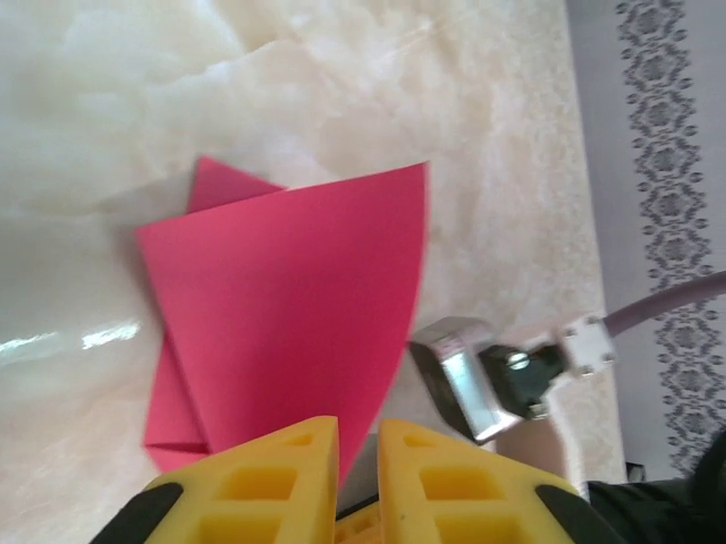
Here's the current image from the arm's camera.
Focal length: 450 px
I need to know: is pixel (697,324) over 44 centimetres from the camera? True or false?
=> true
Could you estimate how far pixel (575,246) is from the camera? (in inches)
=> Estimated at 19.1 inches.
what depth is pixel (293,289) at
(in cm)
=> It's about 14.0 centimetres away.
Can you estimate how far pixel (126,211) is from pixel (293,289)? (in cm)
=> 5.5 centimetres or so.
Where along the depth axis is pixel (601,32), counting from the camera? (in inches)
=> It's roughly 23.8 inches from the lens.
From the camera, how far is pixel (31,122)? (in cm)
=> 11.6 centimetres from the camera.
